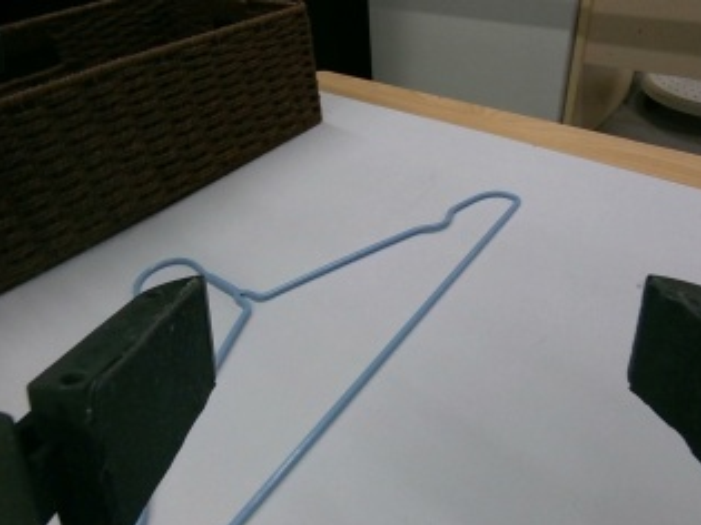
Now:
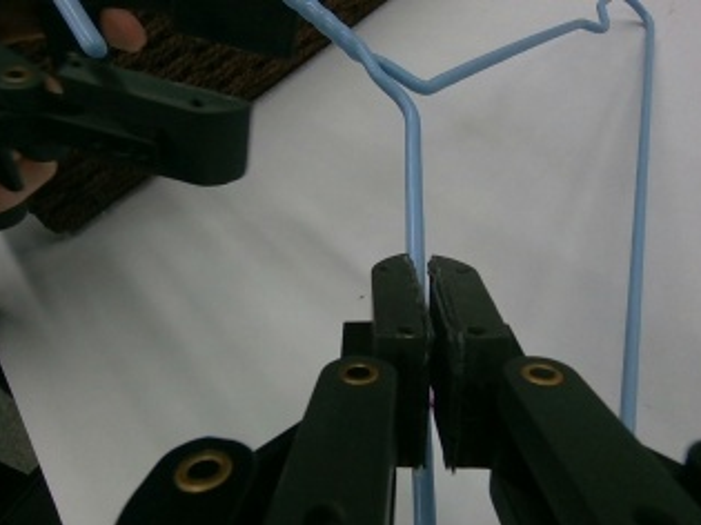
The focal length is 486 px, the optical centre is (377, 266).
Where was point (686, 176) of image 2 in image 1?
[425, 271]
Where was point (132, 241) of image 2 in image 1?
[11, 321]
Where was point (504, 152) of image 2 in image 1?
[314, 257]
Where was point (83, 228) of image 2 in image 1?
out of view
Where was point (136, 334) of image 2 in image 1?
[0, 390]
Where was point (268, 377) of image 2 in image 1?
hidden
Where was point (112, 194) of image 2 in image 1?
[0, 285]
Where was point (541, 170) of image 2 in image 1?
[337, 268]
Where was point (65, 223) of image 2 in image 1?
out of view
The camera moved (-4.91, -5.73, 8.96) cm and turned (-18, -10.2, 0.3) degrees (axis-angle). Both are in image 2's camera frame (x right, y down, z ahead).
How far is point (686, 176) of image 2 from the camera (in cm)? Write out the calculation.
Same point in image 1: (425, 271)
Lens distortion: small
Corrected for the turn = (425, 271) rotated by (18, 10.2, -0.3) degrees = (520, 110)
Parallax in x = 520 − 686 = -166 px
Pixels from centre = 520 − 377 = 143 px
Depth = (focal length × move right − pixels from centre × move ahead) / parallax = (486 × (-4.91) − 143 × 8.96) / (-166) = (-2386.26 − 1281.28) / (-166) = -3667.54 / (-166) = 22.1 cm
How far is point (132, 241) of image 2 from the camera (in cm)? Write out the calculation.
Same point in image 1: (11, 321)
Lens distortion: small
Corrected for the turn = (11, 321) rotated by (18, 10.2, -0.3) degrees = (128, 170)
Parallax in y = 170 − 241 = -71 px
Pixels from centre = 170 − 266 = -96 px
Depth = (focal length × move down − pixels from centre × move ahead) / parallax = (486 × (-5.73) − (-96) × 8.96) / (-71) = (-2784.78 − (-860.16)) / (-71) = -1924.62 / (-71) = 27.1 cm
